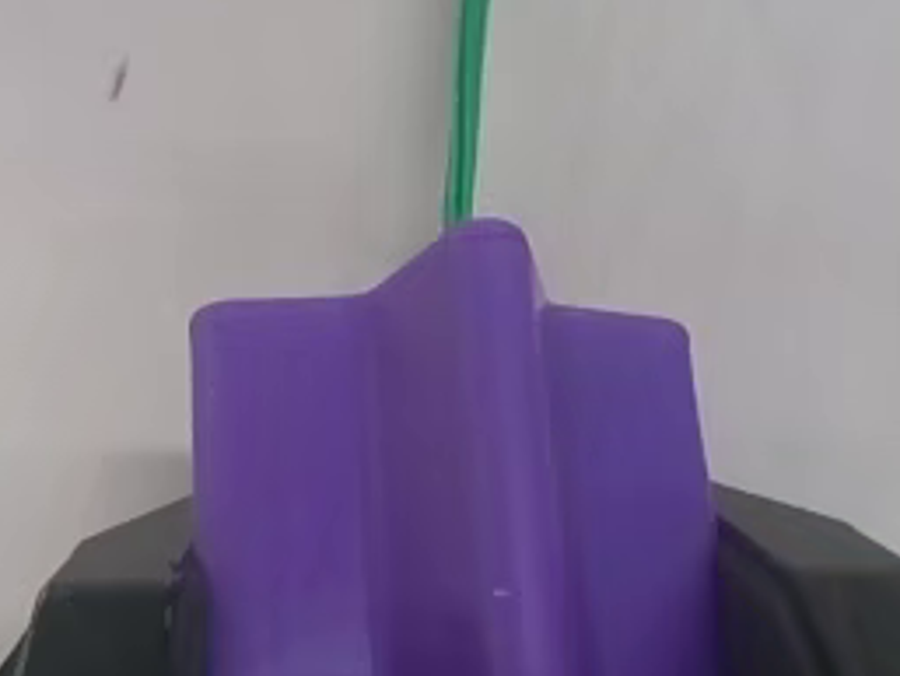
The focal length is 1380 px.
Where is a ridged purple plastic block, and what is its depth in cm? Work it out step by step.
Pixel: (453, 516)
Edges: (197, 546), (709, 497)
Apparent span = sqrt((709 - 197)^2 + (546 - 497)^2) = 514 px
Actual span: about 3.2 cm
Depth = focal length * actual span / apparent span = 1380 * 3.2 / 514 = 8.6 cm
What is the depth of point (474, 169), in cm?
12.1
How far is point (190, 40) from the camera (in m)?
0.128
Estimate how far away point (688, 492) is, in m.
0.085
